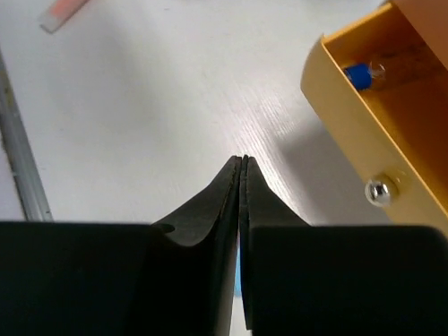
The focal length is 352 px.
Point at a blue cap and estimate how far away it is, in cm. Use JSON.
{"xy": [364, 73], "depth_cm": 28.3}
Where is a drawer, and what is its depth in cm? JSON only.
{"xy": [436, 139], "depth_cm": 30.1}
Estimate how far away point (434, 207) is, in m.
0.222
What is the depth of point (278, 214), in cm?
8.6
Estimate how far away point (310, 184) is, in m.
0.386
